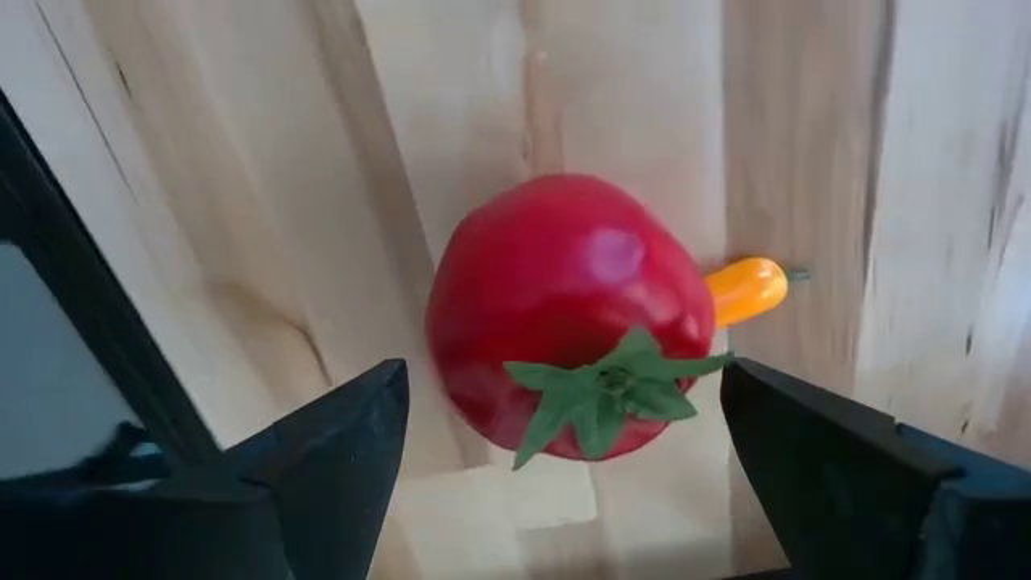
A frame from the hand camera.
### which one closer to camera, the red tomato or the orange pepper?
red tomato

